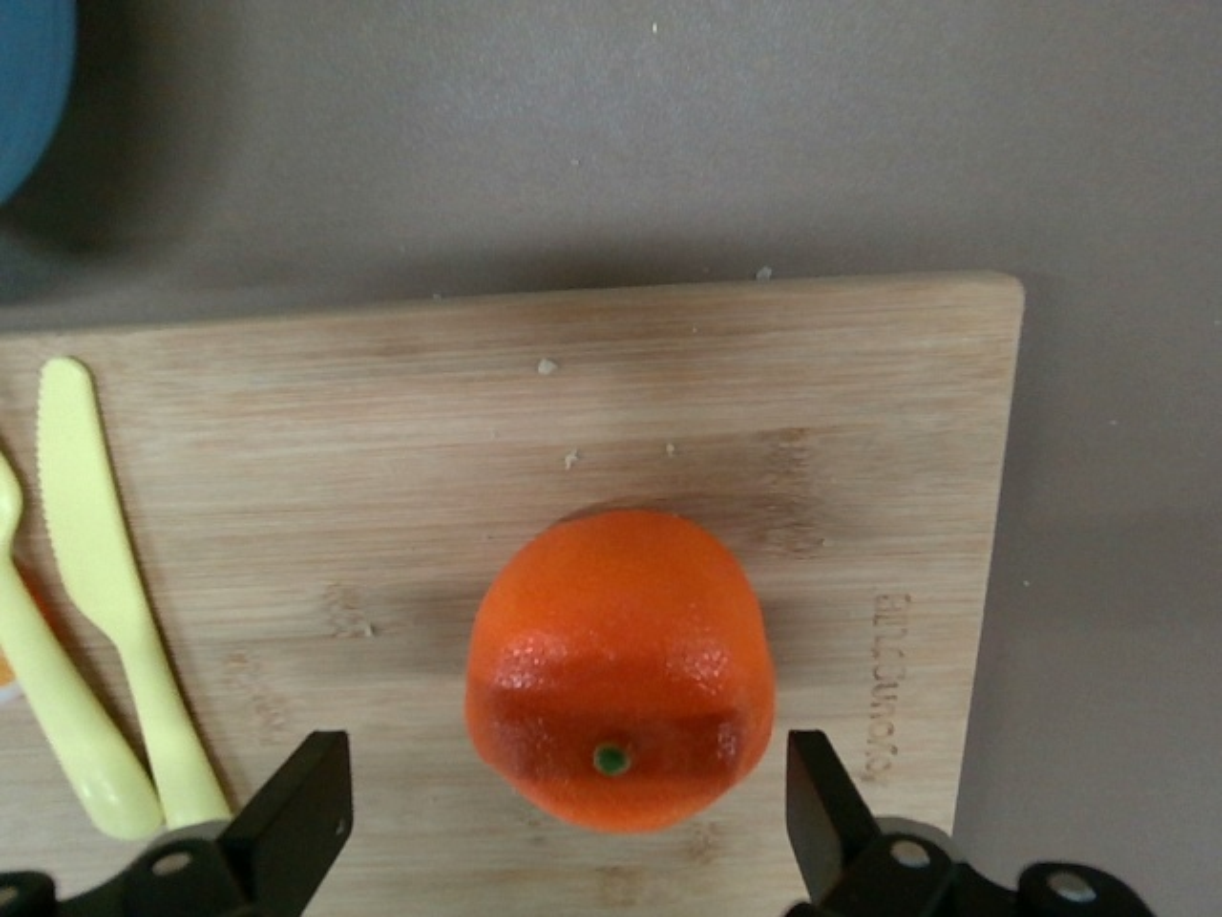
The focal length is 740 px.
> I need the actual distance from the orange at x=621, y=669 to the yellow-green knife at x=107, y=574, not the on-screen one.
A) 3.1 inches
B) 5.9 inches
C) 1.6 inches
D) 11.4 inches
B
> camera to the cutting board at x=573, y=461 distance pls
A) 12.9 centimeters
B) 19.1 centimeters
B
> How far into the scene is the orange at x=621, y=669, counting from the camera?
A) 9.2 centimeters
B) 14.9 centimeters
B
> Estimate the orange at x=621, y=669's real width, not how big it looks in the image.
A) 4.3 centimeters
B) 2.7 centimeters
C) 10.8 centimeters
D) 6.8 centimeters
D
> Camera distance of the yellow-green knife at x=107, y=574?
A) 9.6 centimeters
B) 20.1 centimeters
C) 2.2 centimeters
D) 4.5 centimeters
B
